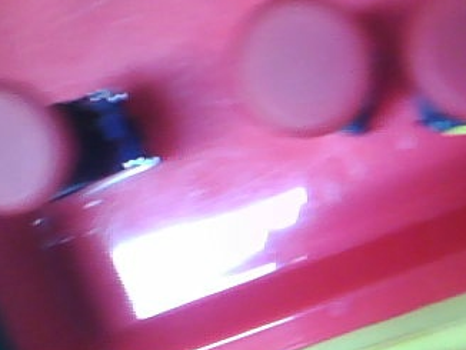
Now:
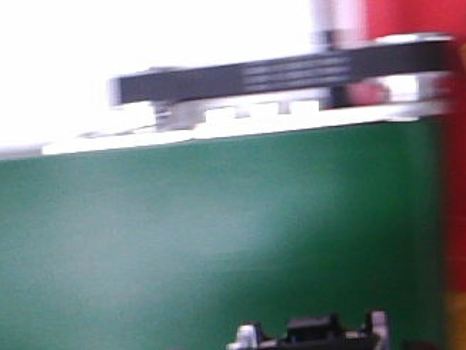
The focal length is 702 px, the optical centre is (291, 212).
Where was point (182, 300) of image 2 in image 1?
out of view
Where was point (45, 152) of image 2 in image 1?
out of view
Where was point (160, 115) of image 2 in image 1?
out of view
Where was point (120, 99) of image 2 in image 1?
out of view
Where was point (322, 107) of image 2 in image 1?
out of view
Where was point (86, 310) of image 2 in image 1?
out of view
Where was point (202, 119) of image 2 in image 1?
out of view
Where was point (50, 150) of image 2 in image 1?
out of view
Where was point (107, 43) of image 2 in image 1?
out of view
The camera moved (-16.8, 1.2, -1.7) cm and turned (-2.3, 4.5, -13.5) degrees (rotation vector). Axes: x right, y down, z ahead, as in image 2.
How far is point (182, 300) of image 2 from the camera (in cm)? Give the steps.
Same point in image 1: out of view, so can't triangulate
Depth by eye ≈ 23.1 cm
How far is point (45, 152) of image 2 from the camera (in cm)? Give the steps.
Same point in image 1: out of view, so can't triangulate
Depth by eye ≈ 22.8 cm
